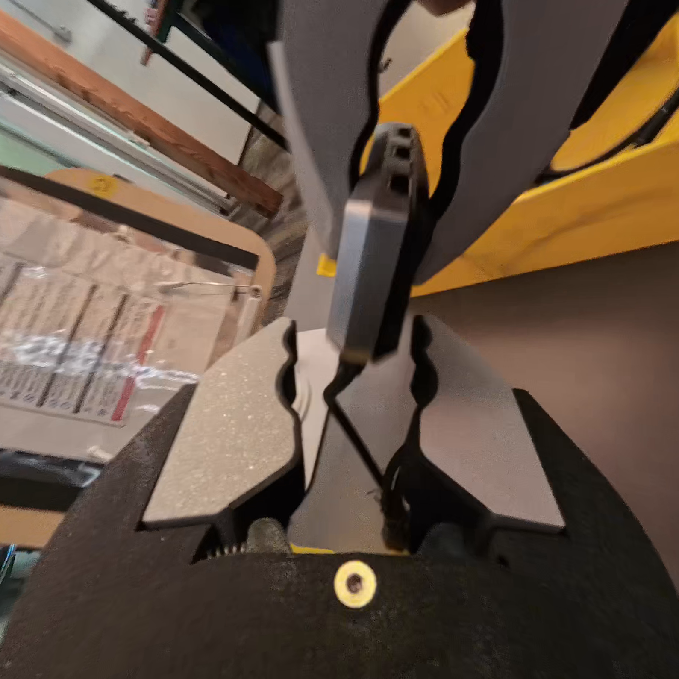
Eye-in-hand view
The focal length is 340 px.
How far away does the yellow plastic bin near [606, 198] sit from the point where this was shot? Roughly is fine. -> 186 millimetres.
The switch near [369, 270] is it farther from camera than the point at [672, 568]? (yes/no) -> No.
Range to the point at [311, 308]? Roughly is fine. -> 565 millimetres.
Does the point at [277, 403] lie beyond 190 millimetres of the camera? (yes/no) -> No.
